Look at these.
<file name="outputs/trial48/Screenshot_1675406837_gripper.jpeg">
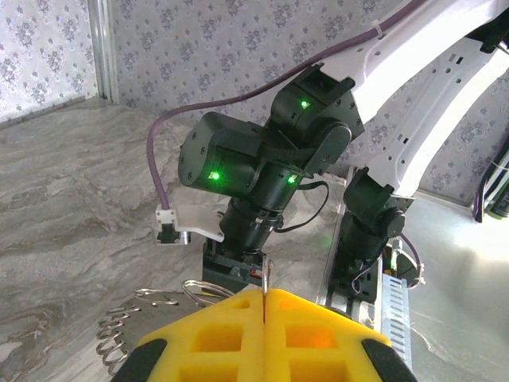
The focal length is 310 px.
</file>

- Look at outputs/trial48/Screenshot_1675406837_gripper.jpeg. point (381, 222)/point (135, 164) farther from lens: Point (135, 164)
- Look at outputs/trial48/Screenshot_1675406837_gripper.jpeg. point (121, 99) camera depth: 0.935 metres
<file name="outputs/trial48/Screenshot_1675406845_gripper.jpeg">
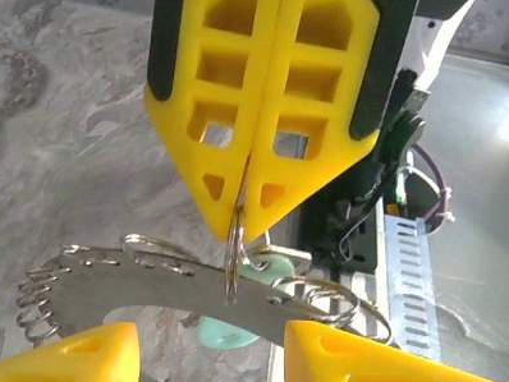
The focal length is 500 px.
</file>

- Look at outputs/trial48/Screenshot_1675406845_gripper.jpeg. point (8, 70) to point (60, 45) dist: 0.074 metres
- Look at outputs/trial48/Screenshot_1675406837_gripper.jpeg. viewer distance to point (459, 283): 0.511 metres
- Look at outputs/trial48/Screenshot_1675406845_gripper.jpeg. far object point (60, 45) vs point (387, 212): Point (60, 45)
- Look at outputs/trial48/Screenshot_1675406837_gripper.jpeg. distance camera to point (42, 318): 0.348 metres
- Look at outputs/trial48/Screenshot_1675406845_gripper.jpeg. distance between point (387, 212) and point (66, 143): 0.326 metres
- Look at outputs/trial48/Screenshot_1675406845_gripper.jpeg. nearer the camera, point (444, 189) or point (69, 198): Point (69, 198)
